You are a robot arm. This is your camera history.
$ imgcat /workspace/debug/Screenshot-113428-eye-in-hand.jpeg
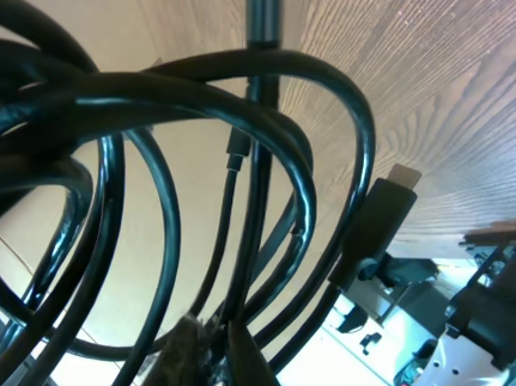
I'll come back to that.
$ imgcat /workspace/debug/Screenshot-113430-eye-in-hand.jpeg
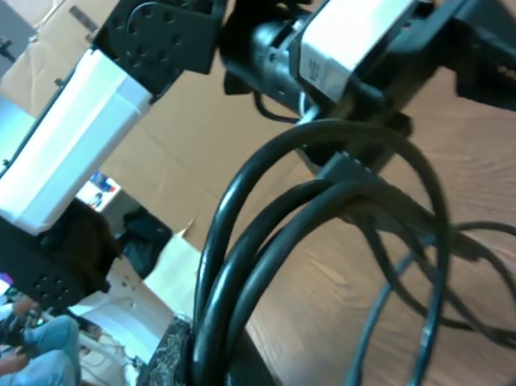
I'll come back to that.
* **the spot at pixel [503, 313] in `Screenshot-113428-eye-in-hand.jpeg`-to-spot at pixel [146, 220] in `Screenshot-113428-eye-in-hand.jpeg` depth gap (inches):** 23
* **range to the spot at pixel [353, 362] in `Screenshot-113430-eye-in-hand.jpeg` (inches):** 21
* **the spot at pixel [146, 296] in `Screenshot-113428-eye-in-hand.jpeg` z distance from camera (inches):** 40
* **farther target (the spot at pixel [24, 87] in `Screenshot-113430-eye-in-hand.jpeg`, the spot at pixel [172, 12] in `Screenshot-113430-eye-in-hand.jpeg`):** spot at pixel [24, 87] in `Screenshot-113430-eye-in-hand.jpeg`
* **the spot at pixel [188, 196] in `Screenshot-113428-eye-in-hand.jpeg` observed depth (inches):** 41
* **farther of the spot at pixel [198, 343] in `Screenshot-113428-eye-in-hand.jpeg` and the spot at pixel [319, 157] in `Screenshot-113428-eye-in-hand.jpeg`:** spot at pixel [319, 157] in `Screenshot-113428-eye-in-hand.jpeg`
